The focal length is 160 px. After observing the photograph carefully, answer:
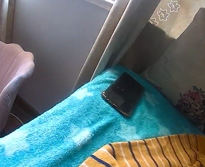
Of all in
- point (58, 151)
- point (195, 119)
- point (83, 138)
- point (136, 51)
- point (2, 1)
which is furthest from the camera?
point (2, 1)

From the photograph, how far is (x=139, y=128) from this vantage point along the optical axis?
0.33 metres

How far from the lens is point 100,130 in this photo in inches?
10.90

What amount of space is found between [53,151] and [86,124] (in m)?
0.09

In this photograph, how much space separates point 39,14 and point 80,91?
57.6 centimetres

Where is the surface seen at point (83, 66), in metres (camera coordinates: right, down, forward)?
(-0.063, -0.059, 0.568)

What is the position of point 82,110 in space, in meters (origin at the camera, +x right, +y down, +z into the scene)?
(-0.037, 0.049, 0.294)

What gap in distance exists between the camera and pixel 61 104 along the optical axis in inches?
11.64

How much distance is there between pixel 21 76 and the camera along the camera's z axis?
0.52 m

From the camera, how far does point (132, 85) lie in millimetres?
437

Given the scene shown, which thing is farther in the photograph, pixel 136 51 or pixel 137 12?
pixel 136 51

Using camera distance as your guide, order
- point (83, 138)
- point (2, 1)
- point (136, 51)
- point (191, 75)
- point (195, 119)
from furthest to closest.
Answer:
point (2, 1), point (136, 51), point (195, 119), point (191, 75), point (83, 138)

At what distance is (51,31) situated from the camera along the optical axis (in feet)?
2.37

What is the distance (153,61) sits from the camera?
1.618 feet

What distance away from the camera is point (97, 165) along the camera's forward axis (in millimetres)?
213

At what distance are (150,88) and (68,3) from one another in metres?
0.46

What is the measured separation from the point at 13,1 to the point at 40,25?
255mm

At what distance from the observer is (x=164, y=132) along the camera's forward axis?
356mm

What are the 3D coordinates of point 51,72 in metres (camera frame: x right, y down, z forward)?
(-0.261, -0.065, 0.827)

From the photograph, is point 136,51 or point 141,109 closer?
point 141,109

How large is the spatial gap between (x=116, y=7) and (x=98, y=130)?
36.6 centimetres

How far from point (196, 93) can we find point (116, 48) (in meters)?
0.25

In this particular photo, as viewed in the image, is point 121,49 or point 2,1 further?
point 2,1
